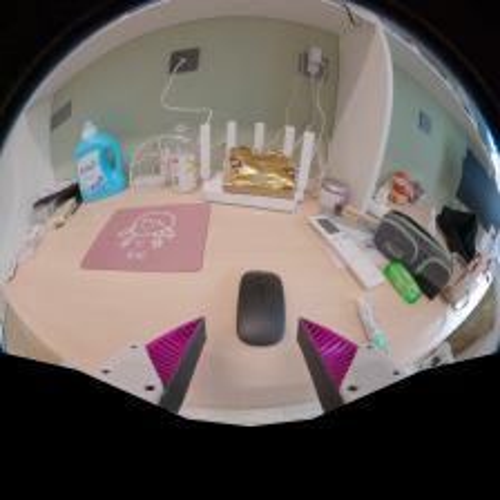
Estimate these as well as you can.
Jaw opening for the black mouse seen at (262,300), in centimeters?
about 5.6 cm
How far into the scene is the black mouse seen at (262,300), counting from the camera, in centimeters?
about 23.2 cm
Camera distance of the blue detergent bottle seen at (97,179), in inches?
about 16.9 in
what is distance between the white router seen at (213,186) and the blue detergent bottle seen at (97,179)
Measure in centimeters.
about 39.2 cm
